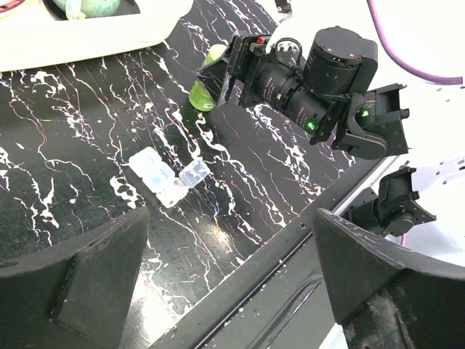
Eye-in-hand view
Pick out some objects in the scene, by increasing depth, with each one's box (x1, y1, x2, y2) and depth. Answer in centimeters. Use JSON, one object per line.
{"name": "white plastic basin", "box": [0, 0, 193, 72], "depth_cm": 33.8}
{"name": "clear plastic case", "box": [179, 158, 210, 188], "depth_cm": 40.8}

